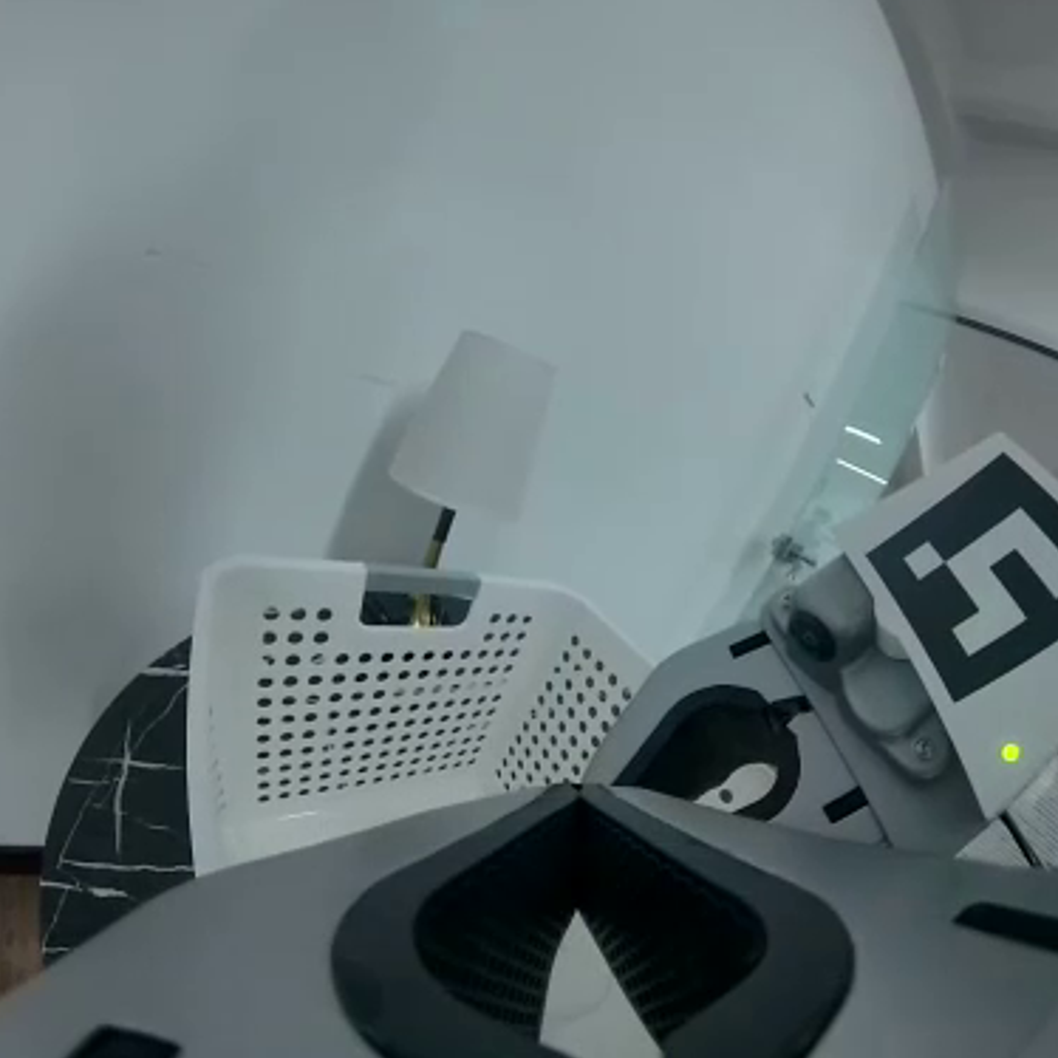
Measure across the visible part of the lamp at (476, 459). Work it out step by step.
True span ≈ 13.8 cm
Edge pixels: (408, 425), (525, 483)
Apparent span = √((525 - 408)² + (483 - 425)²) = 131 px
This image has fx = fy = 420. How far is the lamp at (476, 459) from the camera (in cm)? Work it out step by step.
Depth = focal length · true span / apparent span = 420 · 13.8 / 131 = 44.2 cm
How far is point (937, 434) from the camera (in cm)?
217.2
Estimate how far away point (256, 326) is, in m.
0.360
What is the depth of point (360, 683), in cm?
26.1
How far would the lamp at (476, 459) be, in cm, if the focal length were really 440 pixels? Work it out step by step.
Depth = focal length · true span / apparent span = 440 · 13.8 / 131 = 46.4 cm
